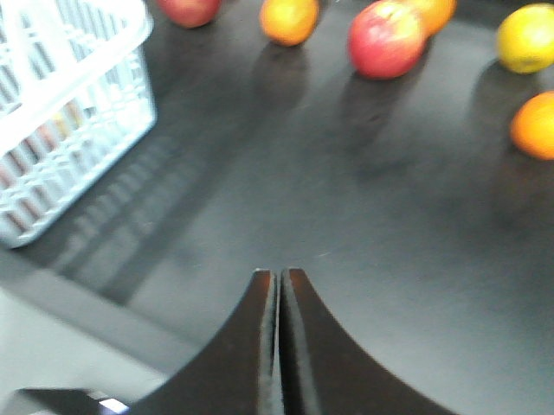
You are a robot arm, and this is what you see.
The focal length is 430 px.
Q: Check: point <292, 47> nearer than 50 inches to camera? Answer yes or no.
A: Yes
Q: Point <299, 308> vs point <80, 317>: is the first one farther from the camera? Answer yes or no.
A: No
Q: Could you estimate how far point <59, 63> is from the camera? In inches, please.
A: 21.6 inches from the camera.
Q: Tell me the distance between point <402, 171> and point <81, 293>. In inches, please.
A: approx 14.1 inches
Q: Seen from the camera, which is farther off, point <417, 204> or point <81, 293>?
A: It would be point <417, 204>.
